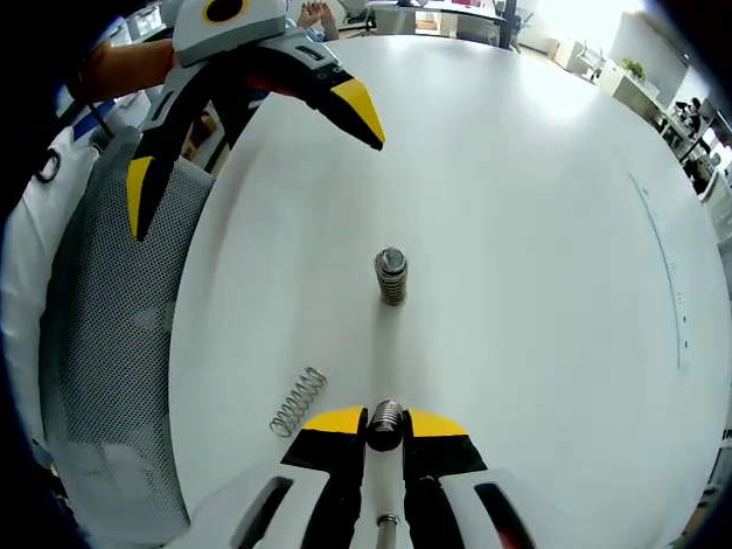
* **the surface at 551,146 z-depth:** 203 millimetres.
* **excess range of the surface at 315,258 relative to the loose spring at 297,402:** 35 millimetres.
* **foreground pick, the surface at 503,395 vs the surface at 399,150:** The surface at 503,395.
